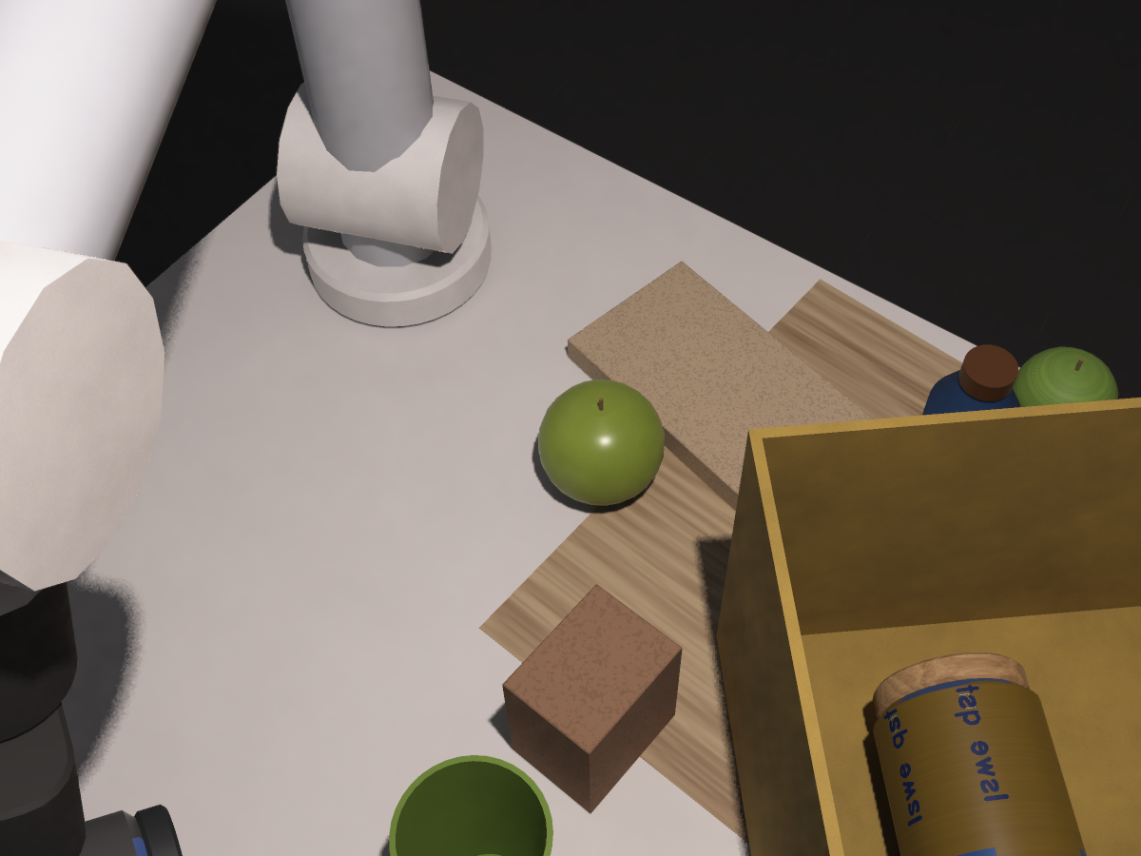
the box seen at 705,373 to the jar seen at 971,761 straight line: 32.1 cm.
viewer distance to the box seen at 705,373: 89.8 cm.
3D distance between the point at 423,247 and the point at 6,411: 55.4 cm.
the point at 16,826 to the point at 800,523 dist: 39.3 cm.
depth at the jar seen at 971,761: 67.3 cm.
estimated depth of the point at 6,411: 36.4 cm.
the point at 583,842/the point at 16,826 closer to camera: The point at 16,826.
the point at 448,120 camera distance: 86.3 cm.
